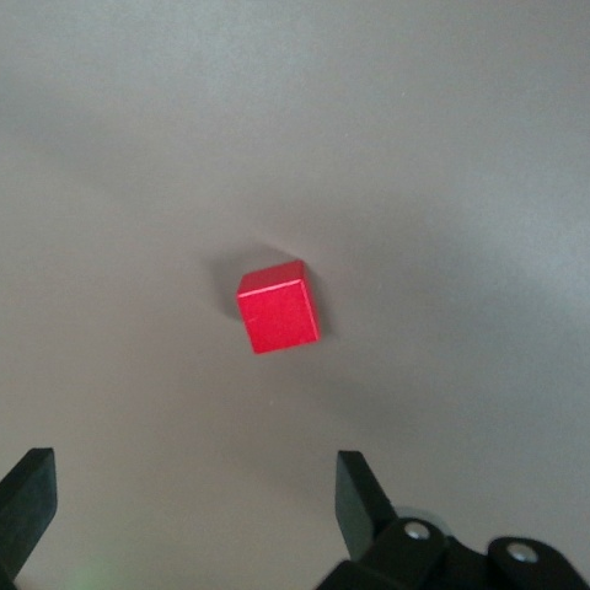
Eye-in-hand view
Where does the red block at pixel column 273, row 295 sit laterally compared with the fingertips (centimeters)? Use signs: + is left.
-4.2
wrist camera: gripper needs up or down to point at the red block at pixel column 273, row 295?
up
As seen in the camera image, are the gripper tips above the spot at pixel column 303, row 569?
yes
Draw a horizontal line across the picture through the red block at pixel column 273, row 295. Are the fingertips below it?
yes
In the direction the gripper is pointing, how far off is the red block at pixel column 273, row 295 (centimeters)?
16.7
